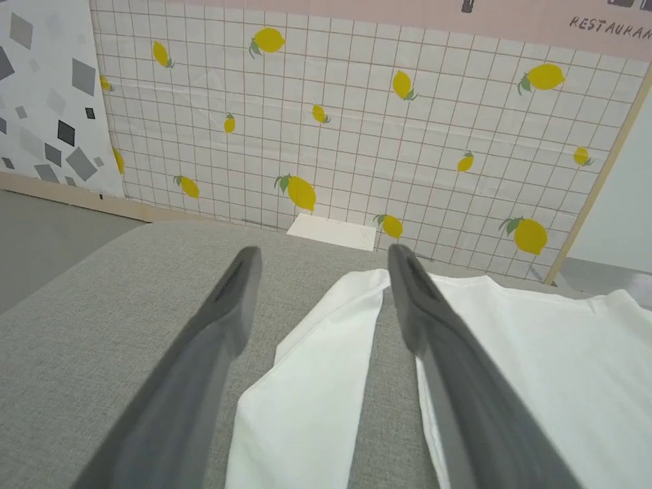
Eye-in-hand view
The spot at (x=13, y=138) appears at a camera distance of 102.9 cm.
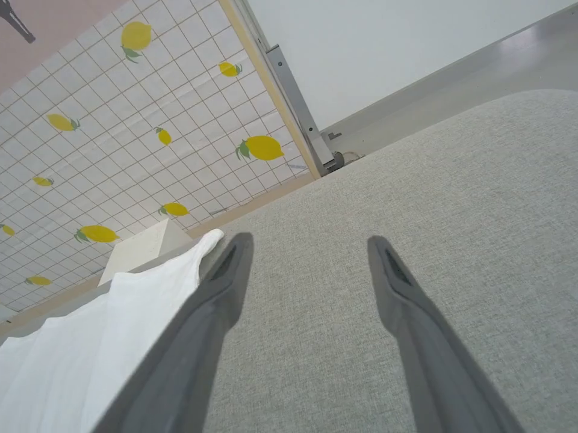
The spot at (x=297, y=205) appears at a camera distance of 33.2 cm.
